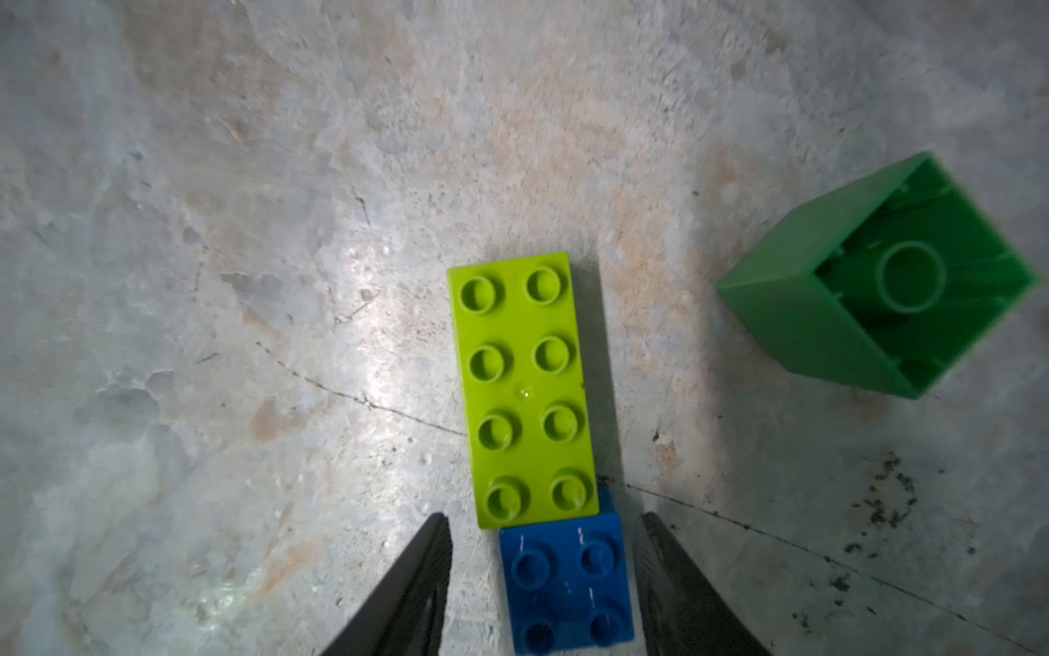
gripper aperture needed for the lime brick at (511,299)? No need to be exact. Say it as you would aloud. three centimetres
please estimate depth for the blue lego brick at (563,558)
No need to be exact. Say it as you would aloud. ten centimetres
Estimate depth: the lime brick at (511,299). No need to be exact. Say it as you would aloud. ten centimetres
